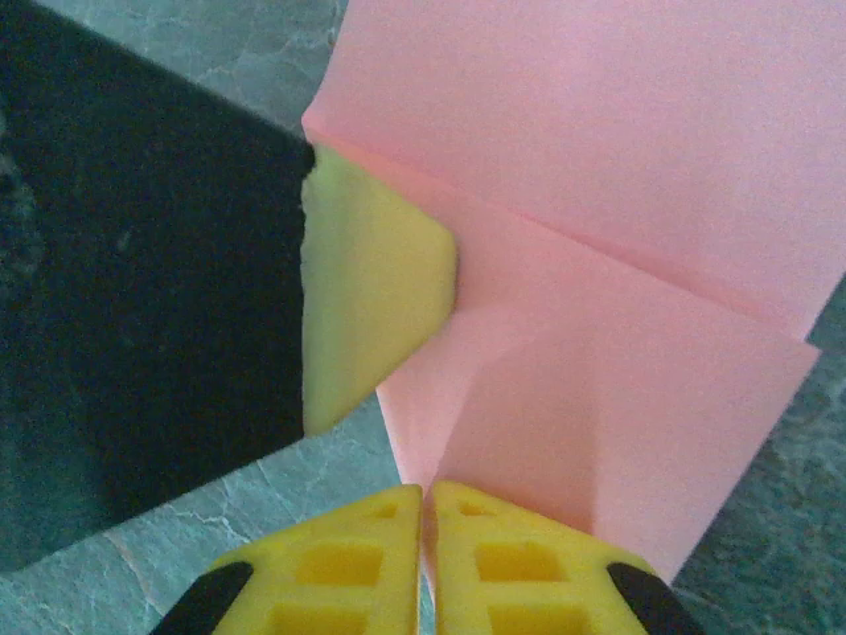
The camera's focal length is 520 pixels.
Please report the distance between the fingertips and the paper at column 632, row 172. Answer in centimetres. Looks like 6.6 centimetres.
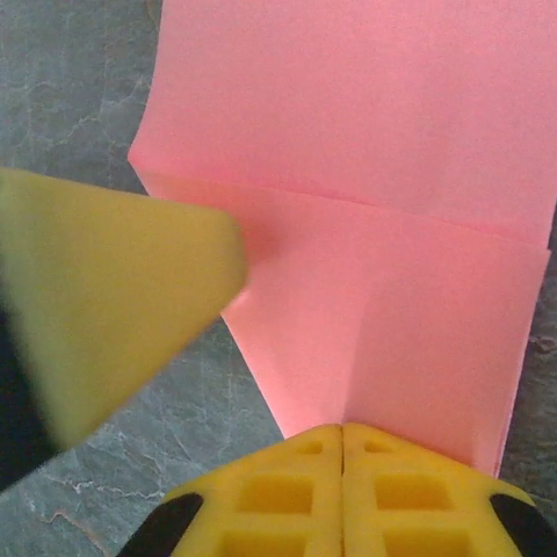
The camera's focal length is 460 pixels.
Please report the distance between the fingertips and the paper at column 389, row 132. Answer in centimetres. Looks like 6.2 centimetres.
